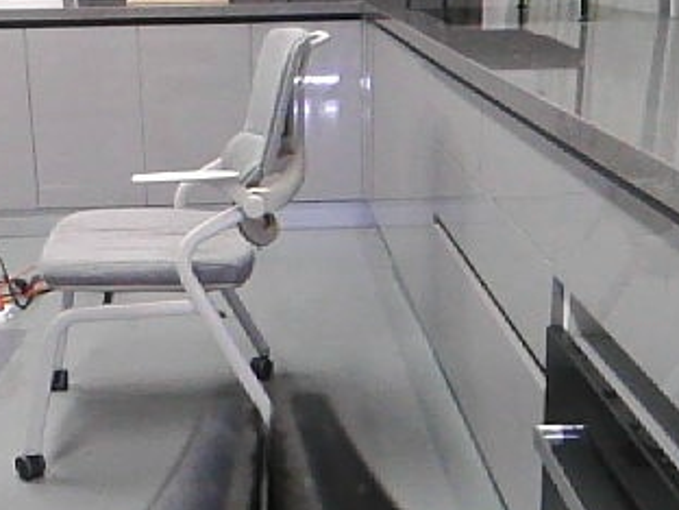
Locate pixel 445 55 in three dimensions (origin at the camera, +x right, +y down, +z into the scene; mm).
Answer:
(206, -391, 2113)

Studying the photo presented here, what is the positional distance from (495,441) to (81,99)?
2.386 m

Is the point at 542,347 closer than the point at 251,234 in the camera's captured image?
Yes

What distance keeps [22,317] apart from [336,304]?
90.7 cm

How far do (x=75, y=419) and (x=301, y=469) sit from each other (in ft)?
7.866

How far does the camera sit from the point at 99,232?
2.306m

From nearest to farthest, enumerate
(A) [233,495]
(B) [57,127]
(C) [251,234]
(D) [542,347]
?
1. (A) [233,495]
2. (D) [542,347]
3. (C) [251,234]
4. (B) [57,127]

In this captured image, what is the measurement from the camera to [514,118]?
5.294 ft

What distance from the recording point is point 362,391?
2583 mm

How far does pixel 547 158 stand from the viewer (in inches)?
57.90

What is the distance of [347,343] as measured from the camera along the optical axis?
2.872 meters

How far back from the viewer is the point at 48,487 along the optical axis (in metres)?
2.092

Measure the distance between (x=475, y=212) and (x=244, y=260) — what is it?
47.5cm

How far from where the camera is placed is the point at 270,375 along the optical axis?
266.5cm

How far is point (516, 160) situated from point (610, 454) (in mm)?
500

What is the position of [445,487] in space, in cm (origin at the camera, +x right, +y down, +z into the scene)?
(20.3, 44.8, 213.6)

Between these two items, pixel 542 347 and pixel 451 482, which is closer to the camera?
pixel 542 347

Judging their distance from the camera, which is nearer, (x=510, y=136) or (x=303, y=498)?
(x=303, y=498)

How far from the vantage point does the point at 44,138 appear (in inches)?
152.25

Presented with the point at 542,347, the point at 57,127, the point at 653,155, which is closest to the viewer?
the point at 653,155

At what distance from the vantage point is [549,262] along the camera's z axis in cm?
149.5

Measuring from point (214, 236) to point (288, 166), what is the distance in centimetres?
20.7

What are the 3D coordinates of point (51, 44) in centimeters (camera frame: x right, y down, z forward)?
(-103.1, -75.3, 377.2)
